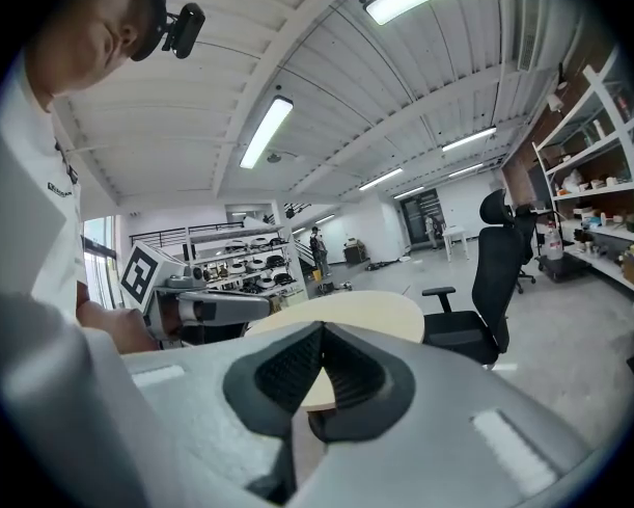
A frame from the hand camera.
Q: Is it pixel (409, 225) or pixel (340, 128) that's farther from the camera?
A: Pixel (409, 225), it's more distant.
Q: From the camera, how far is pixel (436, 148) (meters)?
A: Maybe 2.63m.
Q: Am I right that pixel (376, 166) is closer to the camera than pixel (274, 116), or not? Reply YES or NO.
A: NO.
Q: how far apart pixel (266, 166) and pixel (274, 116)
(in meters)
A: roughly 1.47m
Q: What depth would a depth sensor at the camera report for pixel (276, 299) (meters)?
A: Depth: 2.80m.
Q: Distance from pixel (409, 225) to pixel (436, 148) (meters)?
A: My estimate is 2.71m.
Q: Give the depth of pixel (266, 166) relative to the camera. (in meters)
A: Approximately 2.50m.
